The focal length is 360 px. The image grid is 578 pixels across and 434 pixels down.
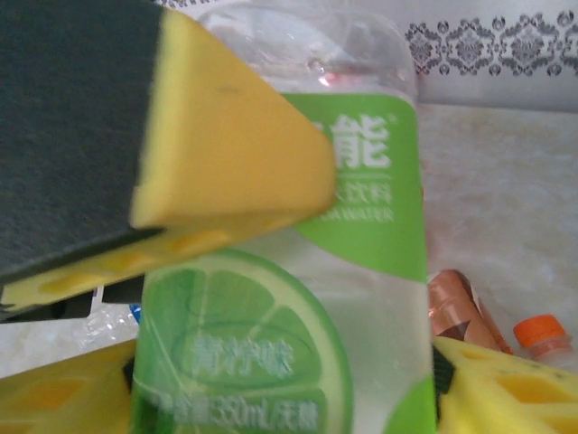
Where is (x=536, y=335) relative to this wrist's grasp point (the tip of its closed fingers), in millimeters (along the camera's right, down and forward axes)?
(174, 46, 155)

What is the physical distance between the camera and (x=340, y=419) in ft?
0.21

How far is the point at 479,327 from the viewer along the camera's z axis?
0.806 feet

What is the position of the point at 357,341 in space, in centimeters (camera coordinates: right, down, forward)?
(1.3, 2.3, 6.6)

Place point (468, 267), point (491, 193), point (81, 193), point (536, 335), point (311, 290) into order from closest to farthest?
point (81, 193) < point (311, 290) < point (536, 335) < point (468, 267) < point (491, 193)

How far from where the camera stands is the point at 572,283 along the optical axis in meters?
0.29

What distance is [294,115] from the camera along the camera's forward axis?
0.215 ft

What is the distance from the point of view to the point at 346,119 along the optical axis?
7.7cm

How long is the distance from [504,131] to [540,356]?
0.27 meters

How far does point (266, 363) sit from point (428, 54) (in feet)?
1.64

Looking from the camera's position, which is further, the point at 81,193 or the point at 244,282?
the point at 244,282

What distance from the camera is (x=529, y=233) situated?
13.14 inches

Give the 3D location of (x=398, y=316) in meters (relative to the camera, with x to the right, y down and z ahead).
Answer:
(0.021, 0.018, 0.068)

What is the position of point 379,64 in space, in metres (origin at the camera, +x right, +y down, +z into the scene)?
(0.021, -0.037, 0.083)

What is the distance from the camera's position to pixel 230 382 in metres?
0.07

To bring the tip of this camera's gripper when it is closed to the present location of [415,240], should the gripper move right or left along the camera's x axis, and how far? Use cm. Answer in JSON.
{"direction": "right", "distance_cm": 2.6}

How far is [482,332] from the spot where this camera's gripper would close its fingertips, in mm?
205

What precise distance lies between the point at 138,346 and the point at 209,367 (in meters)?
0.02

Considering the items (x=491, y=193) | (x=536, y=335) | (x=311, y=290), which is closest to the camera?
(x=311, y=290)

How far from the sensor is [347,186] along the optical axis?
0.239 feet

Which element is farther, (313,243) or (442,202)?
(442,202)

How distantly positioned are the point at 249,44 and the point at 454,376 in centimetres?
9.0

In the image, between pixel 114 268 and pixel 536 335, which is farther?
pixel 536 335

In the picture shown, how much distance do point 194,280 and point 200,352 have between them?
0.044 ft

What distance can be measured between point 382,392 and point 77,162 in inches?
2.48

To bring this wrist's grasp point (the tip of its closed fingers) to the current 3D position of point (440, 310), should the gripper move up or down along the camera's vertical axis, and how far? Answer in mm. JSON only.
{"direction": "down", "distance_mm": 31}

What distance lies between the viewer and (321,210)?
0.226ft
